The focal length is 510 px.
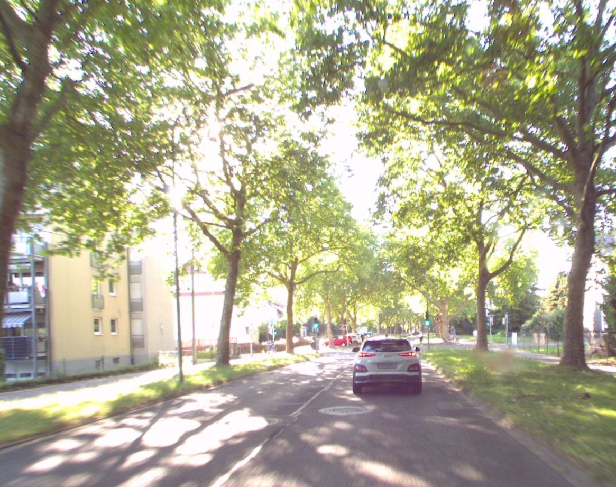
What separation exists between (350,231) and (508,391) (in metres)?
29.4

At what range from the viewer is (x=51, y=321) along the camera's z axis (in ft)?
103

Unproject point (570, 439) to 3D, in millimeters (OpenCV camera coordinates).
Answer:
(3401, 2462, 5951)

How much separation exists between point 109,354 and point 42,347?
6.37 metres

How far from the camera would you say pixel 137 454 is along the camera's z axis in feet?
22.7

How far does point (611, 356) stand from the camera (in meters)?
25.1

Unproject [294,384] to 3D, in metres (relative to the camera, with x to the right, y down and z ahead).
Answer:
(-0.39, 4.55, 16.52)

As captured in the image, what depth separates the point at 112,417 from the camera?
10.4 m

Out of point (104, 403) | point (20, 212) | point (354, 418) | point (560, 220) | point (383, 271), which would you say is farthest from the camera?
point (383, 271)

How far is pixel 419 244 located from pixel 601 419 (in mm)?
31467

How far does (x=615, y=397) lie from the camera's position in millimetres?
9301

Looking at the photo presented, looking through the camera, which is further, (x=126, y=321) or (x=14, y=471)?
(x=126, y=321)

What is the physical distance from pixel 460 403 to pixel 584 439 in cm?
487

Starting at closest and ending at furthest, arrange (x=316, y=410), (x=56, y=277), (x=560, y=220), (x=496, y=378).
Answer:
(x=316, y=410) < (x=496, y=378) < (x=560, y=220) < (x=56, y=277)

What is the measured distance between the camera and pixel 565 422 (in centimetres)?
702

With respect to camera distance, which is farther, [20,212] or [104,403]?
[104,403]

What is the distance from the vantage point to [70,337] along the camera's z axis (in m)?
32.9

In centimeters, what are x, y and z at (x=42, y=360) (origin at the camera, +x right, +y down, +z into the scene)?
(-1508, 684, 3116)

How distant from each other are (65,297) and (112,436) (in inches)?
1069

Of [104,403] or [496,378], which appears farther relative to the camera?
[496,378]

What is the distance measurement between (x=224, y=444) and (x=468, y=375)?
1018 centimetres

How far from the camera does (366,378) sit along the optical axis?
490 inches

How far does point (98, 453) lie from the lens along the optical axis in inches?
276
